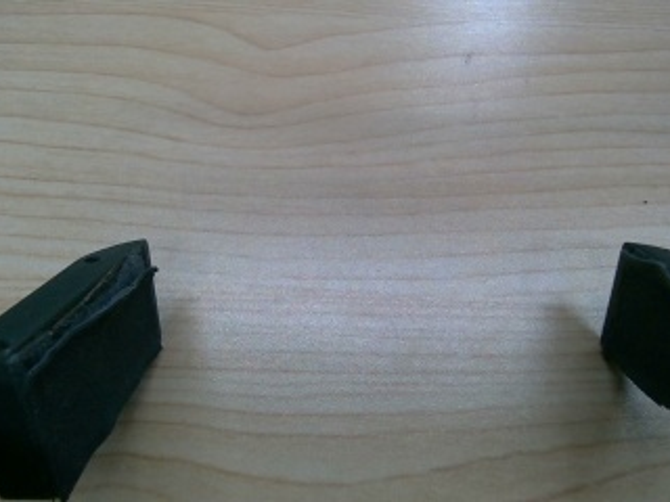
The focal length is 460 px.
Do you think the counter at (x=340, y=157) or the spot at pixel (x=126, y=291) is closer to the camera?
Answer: The spot at pixel (x=126, y=291).
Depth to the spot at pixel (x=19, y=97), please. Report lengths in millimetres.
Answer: Approx. 124 millimetres.
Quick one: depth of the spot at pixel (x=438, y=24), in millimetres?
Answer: Approx. 135 millimetres.
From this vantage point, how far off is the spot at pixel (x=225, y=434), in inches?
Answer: Approx. 3.5 inches.
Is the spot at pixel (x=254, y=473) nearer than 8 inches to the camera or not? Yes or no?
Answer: Yes.
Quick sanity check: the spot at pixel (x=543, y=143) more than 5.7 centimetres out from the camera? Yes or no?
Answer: Yes.
